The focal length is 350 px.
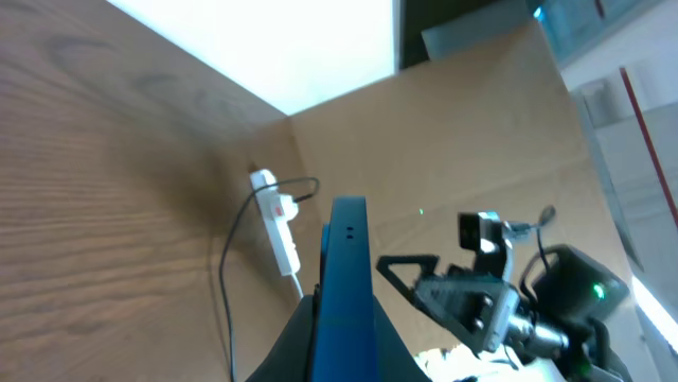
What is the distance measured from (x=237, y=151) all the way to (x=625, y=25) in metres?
2.124

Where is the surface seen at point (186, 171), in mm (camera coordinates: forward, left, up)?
(462, 208, 27)

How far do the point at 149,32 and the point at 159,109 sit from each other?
12.6 cm

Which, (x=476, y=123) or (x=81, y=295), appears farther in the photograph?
(x=476, y=123)

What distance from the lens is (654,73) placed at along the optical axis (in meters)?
2.506

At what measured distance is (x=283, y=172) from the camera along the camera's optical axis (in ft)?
2.871

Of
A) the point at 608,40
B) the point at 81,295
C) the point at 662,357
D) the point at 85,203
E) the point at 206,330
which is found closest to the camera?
the point at 81,295

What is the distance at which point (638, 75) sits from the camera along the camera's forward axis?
2.529 meters

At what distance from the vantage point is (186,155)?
474 mm

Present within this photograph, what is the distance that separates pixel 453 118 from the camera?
981 millimetres

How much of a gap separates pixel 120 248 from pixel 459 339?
316mm

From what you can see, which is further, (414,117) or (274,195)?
(414,117)

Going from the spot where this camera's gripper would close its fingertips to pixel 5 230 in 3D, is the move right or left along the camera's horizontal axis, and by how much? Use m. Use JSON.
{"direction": "left", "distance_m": 0.226}

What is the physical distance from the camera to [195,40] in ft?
1.790

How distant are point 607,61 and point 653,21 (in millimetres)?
515

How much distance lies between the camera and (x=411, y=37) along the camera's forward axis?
930mm

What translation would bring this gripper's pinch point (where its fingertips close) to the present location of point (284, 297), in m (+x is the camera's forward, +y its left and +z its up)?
(0.549, 0.106, -0.165)

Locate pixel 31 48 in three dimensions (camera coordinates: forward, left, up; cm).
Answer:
(29.1, 26.5, 12.2)

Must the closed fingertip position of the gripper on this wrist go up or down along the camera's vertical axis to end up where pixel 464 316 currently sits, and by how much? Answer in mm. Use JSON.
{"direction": "down", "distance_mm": 75}

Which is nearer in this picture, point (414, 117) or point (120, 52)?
point (120, 52)

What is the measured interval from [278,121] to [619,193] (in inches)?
116.52

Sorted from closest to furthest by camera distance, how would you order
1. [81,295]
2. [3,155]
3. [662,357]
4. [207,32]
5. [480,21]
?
[3,155], [81,295], [207,32], [480,21], [662,357]

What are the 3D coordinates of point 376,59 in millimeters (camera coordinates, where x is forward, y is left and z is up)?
(878, -89, 335)

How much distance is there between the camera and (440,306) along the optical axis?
29.5 centimetres

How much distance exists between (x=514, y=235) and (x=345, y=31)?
1.695 feet

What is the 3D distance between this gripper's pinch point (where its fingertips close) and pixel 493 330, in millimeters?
250

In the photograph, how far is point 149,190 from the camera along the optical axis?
1.241 ft
